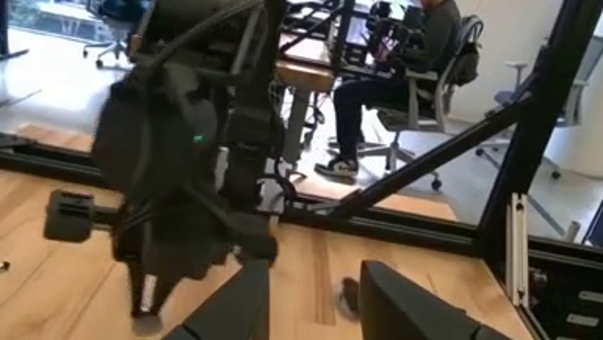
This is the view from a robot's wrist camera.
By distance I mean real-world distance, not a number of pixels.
**Question:** What's the spatial distance between the point at <19, 268> and the point at <93, 179>?
**Answer:** About 8.7 inches

**Question:** Compute the depth of the point at <252, 285> in camera coordinates.
**Answer:** About 3.5 inches

**Question:** Estimate how far from the lens the point at <544, 116> is.
**Answer:** About 26.4 inches

**Question:** Report the depth value at the point at <115, 33>.
**Answer:** About 154.6 inches

**Question:** What is the true 3D distance from the point at <501, 61> to the point at <547, 180>?
**Answer:** About 36.8 inches

**Question:** How much distance separates the camera from the point at <19, 268>?
**Answer:** About 19.7 inches

**Question:** i need the depth for the point at <547, 180>
**Answer:** About 149.8 inches

**Question:** Pick the nearer of the point at <93, 179> and the point at <501, 61>.
**Answer:** The point at <93, 179>

